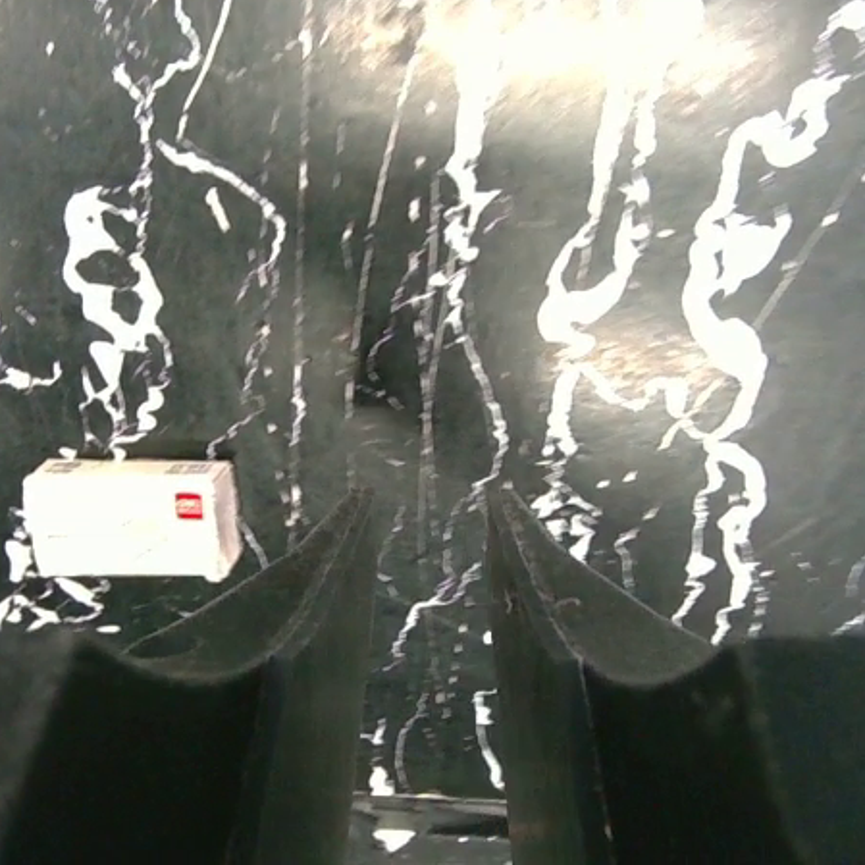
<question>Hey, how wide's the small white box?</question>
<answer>1.3 inches</answer>
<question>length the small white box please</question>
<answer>2.3 inches</answer>
